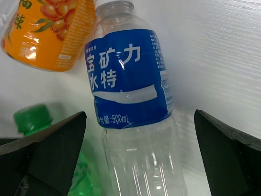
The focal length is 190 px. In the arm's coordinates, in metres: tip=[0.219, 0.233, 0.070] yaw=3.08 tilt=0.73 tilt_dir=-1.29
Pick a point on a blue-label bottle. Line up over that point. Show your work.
Blue-label bottle: at (126, 84)
Going straight down, the gripper lands at: (139, 114)
Error right in the image ≈ -0.003 m
Error up in the image ≈ 0.027 m
Image right, in the arm's axes = (cos(yaw), sin(yaw)) = (cos(3.08), sin(3.08)) = (-0.998, 0.062)
Image up, in the arm's axes = (-sin(yaw), cos(yaw)) = (-0.062, -0.998)
Move = error right × image right + error up × image up = -0.003 × (-0.998, 0.062) + 0.027 × (-0.062, -0.998) = (0.001, -0.027) m
New position = tip + move = (0.219, 0.233) + (0.001, -0.027) = (0.220, 0.206) m
Distance to move = √(0.001² + (-0.027)²) = 0.027 m
Already lined up (within 0.02 m)? 0.027 ≥ 0.02, so no
